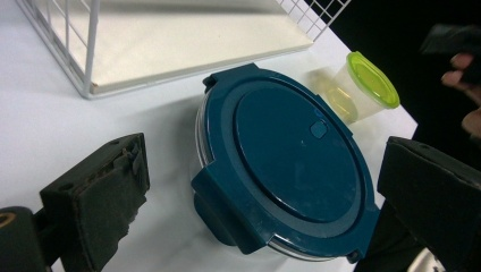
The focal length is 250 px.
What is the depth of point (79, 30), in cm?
20.0
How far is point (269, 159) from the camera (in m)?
0.151
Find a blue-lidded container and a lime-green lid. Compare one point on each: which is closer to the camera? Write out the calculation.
Blue-lidded container: at (283, 184), depth ~ 14.6 cm
Lime-green lid: at (376, 87), depth ~ 36.5 cm
Compare the depths: 14.6 < 36.5
Closer: blue-lidded container
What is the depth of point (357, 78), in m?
0.334
